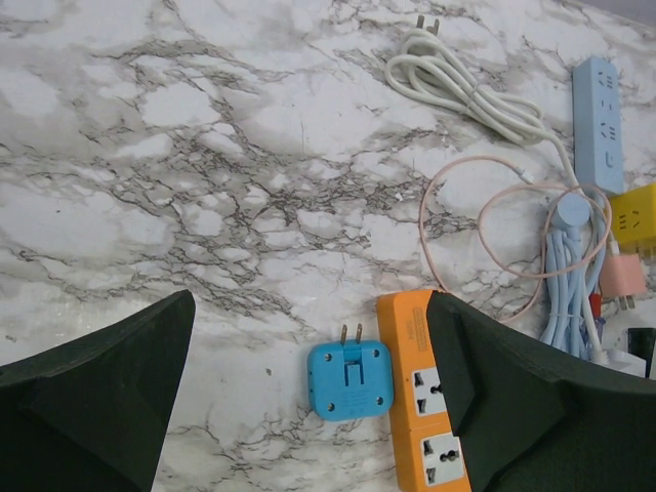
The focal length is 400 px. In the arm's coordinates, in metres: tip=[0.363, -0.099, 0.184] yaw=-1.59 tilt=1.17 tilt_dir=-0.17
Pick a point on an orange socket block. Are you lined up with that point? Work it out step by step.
Orange socket block: at (426, 450)
Where the gripper would land if lowered straight down: (247, 332)
Offset right in the picture: about 0.135 m
Offset up in the picture: about -0.087 m
Picture right, in the arm's axes = (cos(yaw), sin(yaw)) = (cos(-1.59), sin(-1.59)) = (-0.019, -1.000)
Picture up, in the arm's axes = (-sin(yaw), cos(yaw)) = (1.000, -0.019)
Move = offset right * picture right + offset up * picture up = 0.135 * (-0.019, -1.000) + (-0.087) * (1.000, -0.019) = (-0.090, -0.133) m
New position = tip + move = (0.363, -0.099) + (-0.090, -0.133) = (0.273, -0.232) m
Length of the move = sqrt((-0.090)^2 + (-0.133)^2) = 0.161 m
Lined up (within 0.02 m)? 0.161 >= 0.02, so no
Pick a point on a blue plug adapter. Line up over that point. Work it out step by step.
Blue plug adapter: at (350, 371)
Where the gripper would land if lowered straight down: (247, 332)
Offset right in the picture: about 0.077 m
Offset up in the picture: about -0.030 m
Picture right, in the arm's axes = (cos(yaw), sin(yaw)) = (cos(-1.59), sin(-1.59)) = (-0.019, -1.000)
Picture up, in the arm's axes = (-sin(yaw), cos(yaw)) = (1.000, -0.019)
Move = offset right * picture right + offset up * picture up = 0.077 * (-0.019, -1.000) + (-0.030) * (1.000, -0.019) = (-0.031, -0.076) m
New position = tip + move = (0.363, -0.099) + (-0.031, -0.076) = (0.332, -0.175) m
Length of the move = sqrt((-0.031)^2 + (-0.076)^2) = 0.082 m
Already lined up (within 0.02 m)? 0.082 >= 0.02, so no
